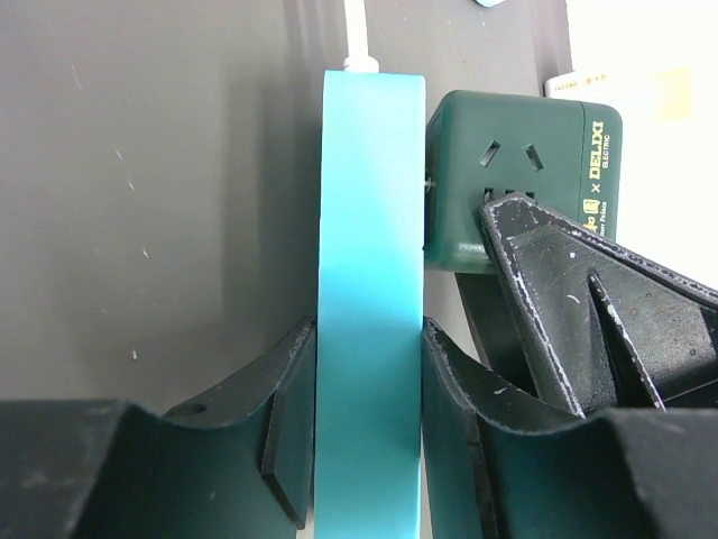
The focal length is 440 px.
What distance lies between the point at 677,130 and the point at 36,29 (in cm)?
45.4

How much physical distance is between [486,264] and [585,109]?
0.062 metres

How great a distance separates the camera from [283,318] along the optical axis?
0.494ft

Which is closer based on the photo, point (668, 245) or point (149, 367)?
point (149, 367)

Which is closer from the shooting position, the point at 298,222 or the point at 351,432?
the point at 351,432

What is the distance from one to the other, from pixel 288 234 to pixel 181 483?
0.354 feet

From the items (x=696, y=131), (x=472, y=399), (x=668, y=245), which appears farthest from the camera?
(x=668, y=245)

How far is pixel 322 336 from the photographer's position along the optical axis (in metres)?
0.123

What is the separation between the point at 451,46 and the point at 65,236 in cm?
21.2

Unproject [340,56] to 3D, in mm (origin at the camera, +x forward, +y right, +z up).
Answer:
(171, -10, 84)

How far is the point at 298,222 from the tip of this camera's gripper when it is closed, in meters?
0.044

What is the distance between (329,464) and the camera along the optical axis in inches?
4.83

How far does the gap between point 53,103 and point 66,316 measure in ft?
0.162

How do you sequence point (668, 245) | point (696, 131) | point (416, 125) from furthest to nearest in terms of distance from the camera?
point (668, 245)
point (696, 131)
point (416, 125)

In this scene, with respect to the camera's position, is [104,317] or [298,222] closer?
[104,317]

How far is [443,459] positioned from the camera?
90mm

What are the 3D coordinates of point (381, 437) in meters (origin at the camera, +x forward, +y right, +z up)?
(0.124, 0.005, -0.047)

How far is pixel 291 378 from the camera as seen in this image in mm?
97

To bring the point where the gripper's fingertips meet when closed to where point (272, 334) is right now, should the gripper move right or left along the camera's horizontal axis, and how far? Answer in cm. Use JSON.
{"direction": "left", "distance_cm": 3.2}

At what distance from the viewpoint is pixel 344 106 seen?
0.125m

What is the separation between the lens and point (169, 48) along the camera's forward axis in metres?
0.121

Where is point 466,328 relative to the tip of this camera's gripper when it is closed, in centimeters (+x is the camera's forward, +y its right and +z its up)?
(9.6, 5.6, -1.3)

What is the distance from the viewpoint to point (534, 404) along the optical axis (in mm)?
77

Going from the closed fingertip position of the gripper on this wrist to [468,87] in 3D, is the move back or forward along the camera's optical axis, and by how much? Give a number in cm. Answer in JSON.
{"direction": "forward", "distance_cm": 10.2}

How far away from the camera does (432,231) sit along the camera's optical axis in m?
0.136

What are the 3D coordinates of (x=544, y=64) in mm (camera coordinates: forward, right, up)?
(345, 143, 163)

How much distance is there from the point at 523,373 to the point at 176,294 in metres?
0.126
